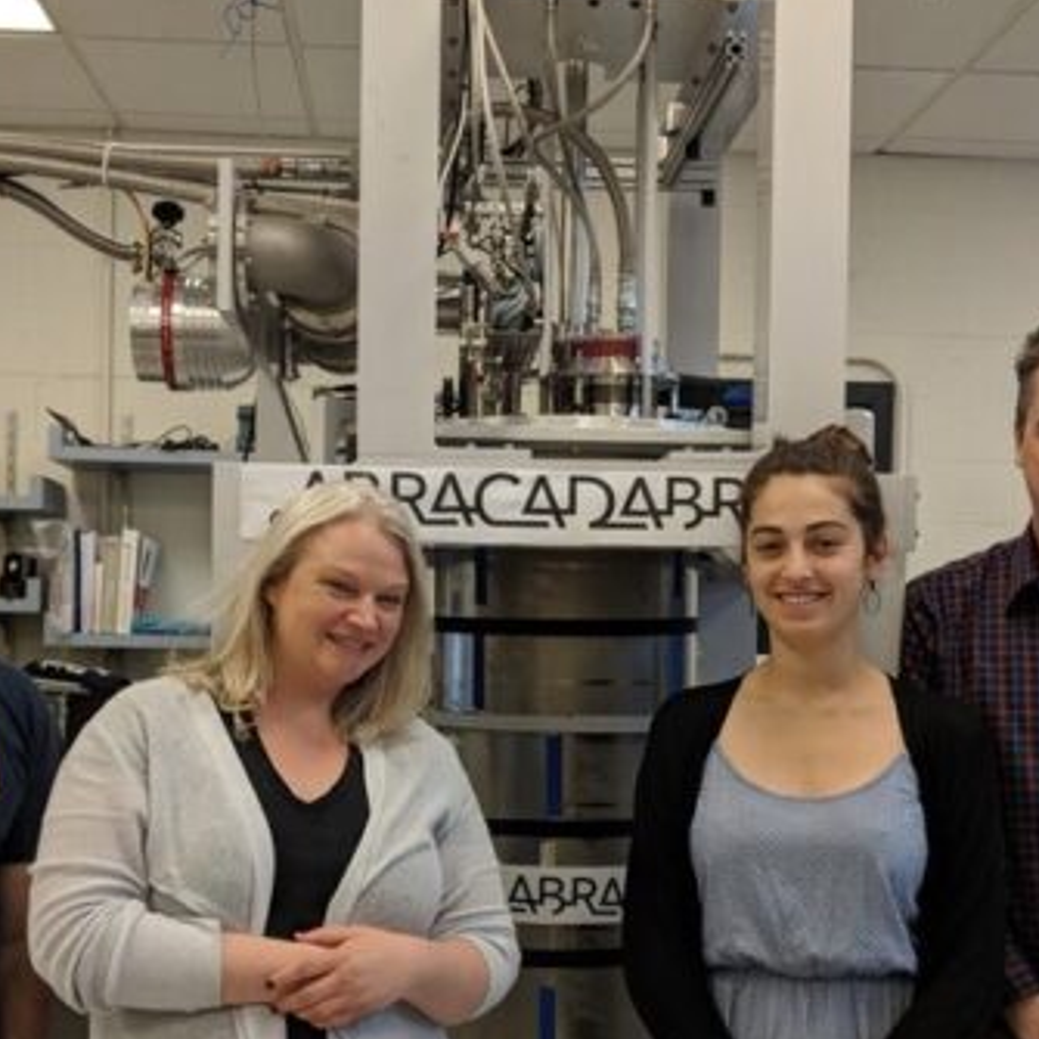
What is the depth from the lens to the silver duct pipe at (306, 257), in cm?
216.8
